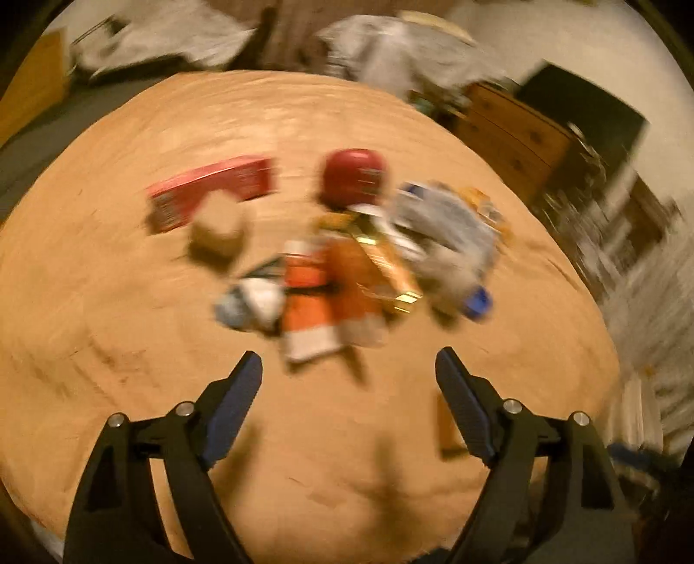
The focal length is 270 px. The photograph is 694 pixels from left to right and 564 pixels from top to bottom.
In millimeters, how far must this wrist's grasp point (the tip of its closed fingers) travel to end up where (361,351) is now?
49

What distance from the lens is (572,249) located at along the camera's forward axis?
80.6 cm

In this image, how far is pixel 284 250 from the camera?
0.701 ft

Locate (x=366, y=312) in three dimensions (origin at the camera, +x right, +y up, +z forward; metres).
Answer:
(0.009, -0.015, 0.155)

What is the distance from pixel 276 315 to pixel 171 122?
484mm

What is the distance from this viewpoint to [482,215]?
1.012 ft

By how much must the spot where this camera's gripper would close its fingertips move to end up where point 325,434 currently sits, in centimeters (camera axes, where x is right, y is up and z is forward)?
(-1.4, -5.0, 0.6)

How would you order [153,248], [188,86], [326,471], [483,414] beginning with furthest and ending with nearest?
1. [188,86]
2. [153,248]
3. [326,471]
4. [483,414]

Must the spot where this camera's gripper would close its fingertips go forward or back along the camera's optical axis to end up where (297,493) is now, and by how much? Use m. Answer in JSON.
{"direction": "back", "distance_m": 0.022}

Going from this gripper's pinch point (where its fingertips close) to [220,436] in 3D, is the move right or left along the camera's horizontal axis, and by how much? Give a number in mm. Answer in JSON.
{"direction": "left", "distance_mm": 40}

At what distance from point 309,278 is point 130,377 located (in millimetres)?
138

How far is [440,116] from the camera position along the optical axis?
1.582 meters

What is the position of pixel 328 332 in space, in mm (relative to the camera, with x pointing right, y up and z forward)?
(-14, -29, 167)

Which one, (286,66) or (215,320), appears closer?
(215,320)

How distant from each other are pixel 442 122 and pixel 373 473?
6.702ft

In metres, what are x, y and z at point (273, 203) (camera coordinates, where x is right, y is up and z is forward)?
(-0.078, 0.084, 0.250)

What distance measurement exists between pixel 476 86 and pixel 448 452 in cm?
189.4

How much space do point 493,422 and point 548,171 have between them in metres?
1.309

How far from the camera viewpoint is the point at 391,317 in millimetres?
204

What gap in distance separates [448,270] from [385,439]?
0.452 feet

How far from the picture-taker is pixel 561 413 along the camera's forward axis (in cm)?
18.5

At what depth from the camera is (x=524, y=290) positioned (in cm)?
28.7

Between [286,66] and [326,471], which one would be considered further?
[286,66]

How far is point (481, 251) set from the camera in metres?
0.229

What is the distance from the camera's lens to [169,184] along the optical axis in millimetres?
177

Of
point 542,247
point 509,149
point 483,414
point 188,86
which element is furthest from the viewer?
point 509,149

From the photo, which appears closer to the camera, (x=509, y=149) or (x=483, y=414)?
(x=483, y=414)
